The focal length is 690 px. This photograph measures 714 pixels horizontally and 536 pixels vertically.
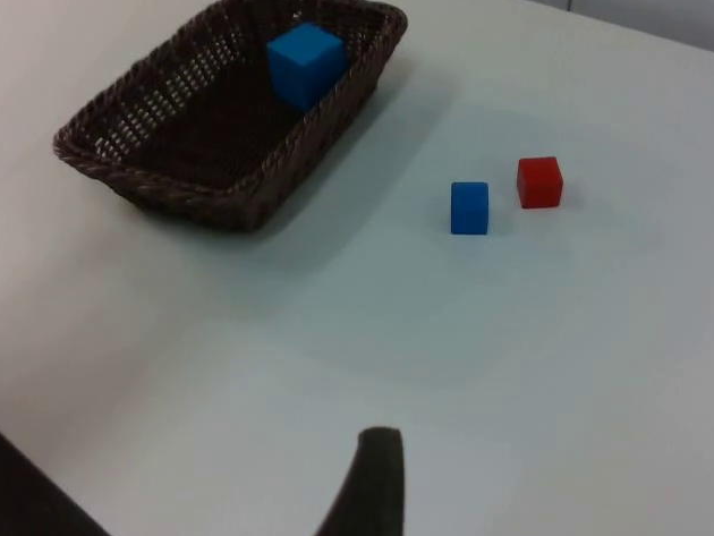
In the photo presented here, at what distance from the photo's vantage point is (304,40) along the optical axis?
61.8 cm

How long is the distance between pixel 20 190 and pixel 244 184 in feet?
0.803

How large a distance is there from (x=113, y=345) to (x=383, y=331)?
0.190 m

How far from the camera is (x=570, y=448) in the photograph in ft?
1.353

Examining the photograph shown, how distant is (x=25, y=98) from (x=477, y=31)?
0.468 m

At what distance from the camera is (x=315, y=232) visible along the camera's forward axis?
552 millimetres

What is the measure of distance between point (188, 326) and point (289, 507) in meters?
0.159

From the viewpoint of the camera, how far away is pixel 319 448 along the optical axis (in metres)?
0.422

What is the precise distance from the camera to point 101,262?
54.5 cm

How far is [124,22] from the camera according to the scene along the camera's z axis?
0.799 meters

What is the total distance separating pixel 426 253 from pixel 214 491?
0.233m

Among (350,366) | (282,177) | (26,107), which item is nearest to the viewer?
(350,366)

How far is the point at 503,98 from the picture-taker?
0.658 m

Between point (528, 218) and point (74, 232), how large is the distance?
1.203 feet

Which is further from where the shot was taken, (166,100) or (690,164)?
(166,100)

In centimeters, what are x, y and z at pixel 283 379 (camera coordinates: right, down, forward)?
(-4.9, 7.4, 45.9)

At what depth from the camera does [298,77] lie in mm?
606

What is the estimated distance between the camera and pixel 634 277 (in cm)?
50.0

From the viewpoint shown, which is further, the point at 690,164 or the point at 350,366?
the point at 690,164

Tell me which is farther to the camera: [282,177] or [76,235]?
[76,235]

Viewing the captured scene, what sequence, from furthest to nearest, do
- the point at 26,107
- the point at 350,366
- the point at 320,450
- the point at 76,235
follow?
1. the point at 26,107
2. the point at 76,235
3. the point at 350,366
4. the point at 320,450

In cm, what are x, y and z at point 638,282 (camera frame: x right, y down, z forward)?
(20.1, 1.1, 49.6)

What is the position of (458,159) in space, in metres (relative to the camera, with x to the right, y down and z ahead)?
(0.088, -0.094, 0.602)
